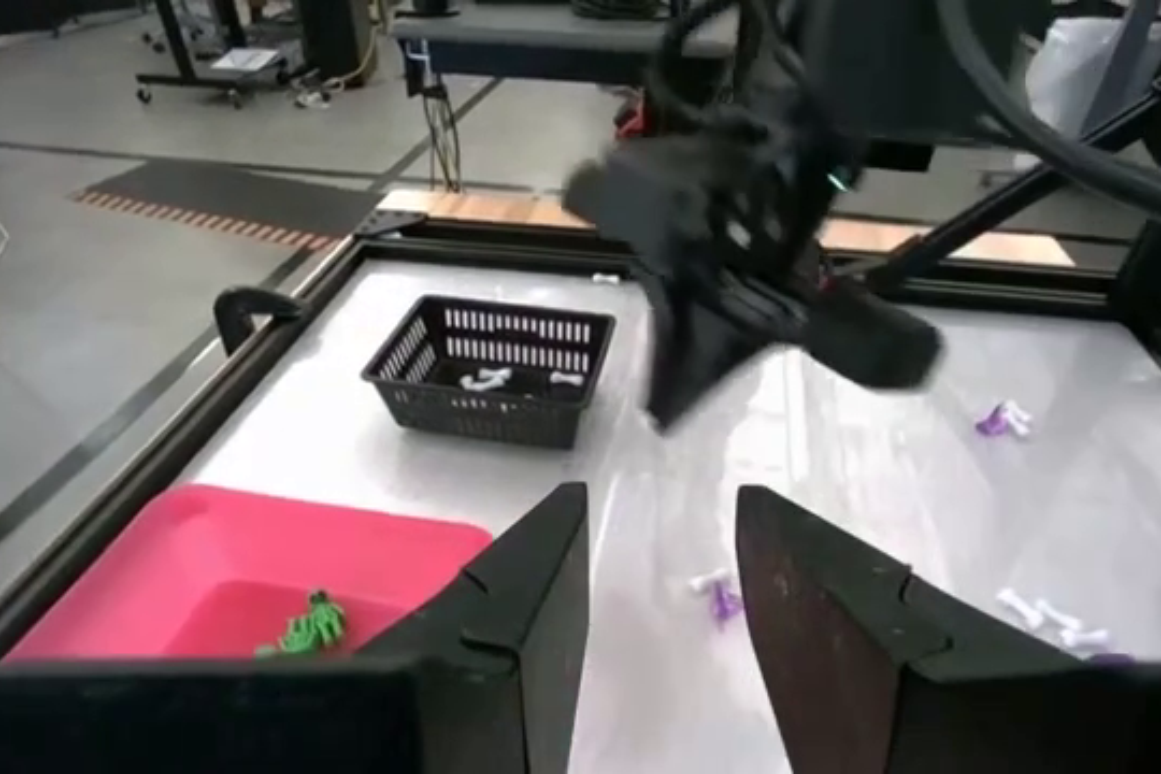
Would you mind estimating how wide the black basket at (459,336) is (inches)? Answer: Best guess: 6.3 in.
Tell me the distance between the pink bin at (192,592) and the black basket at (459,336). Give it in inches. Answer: I'd say 10.1 in.
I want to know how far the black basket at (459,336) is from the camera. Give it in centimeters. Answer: I'd estimate 55.1 cm.
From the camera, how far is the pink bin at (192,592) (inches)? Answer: About 14.8 in.
